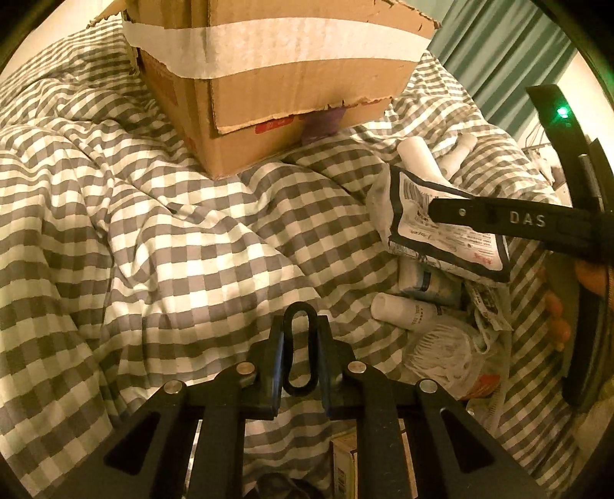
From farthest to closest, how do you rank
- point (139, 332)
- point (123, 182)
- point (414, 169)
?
1. point (414, 169)
2. point (123, 182)
3. point (139, 332)

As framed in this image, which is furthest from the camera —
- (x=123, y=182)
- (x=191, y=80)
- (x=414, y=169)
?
(x=414, y=169)

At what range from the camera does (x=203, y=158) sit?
5.70 inches

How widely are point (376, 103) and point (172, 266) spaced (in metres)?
0.23

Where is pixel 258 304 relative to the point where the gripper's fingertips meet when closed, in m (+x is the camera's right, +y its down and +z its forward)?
(-0.024, -0.008, 0.009)

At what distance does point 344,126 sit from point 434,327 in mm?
204

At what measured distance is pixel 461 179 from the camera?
0.22 m

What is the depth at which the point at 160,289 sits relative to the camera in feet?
0.39

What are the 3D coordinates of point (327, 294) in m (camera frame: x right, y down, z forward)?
(0.019, 0.023, 0.157)

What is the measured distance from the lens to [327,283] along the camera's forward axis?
0.519 ft

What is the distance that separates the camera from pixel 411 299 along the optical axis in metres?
0.16

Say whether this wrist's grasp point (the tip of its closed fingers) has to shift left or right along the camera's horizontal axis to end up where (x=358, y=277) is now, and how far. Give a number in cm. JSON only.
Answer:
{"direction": "right", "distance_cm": 4.2}

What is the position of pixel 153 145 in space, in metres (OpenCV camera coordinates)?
(-0.128, -0.101, 0.159)

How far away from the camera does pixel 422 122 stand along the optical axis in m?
0.26

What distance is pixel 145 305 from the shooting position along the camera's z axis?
0.12m

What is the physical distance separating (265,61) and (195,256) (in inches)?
4.77

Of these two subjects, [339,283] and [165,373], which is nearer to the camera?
[165,373]

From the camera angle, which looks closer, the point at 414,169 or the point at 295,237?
the point at 295,237

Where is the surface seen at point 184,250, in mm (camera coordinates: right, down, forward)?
(-70, -7, 131)

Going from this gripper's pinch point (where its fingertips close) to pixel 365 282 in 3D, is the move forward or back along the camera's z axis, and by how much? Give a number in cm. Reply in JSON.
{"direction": "forward", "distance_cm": 3.4}

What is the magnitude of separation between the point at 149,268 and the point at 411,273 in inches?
7.09

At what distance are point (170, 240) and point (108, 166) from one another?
9.9cm

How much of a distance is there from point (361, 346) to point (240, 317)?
0.08 meters

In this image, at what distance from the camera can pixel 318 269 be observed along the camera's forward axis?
0.16 metres

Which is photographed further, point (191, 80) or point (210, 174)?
point (210, 174)

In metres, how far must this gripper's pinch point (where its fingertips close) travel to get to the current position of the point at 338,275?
0.05

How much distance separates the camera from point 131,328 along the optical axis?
4.30 inches
